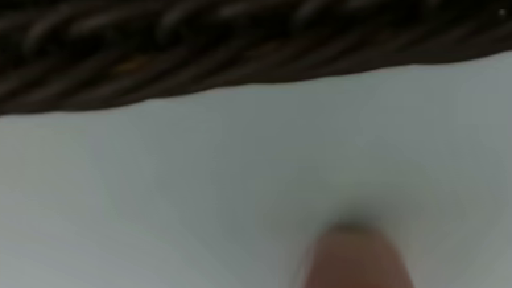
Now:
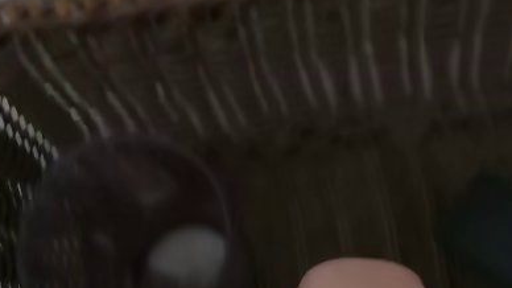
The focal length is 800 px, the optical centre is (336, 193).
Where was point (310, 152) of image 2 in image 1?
out of view
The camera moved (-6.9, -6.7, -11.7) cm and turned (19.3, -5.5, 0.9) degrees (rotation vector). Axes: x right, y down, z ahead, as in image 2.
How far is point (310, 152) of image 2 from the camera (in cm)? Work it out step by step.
In image 1: out of view, so can't triangulate
Estimated depth ~ 42.6 cm
